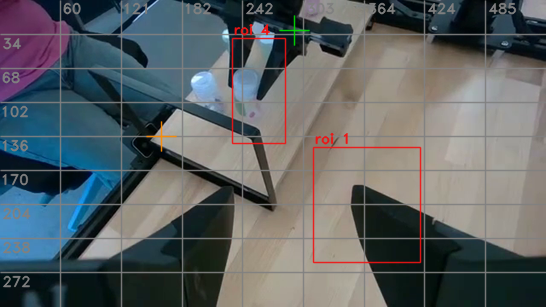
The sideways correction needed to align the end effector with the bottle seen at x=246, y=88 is 43 millimetres to the left.
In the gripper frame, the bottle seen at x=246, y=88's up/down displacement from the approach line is 16 millimetres up.
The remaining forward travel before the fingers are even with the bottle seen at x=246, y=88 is 214 millimetres.
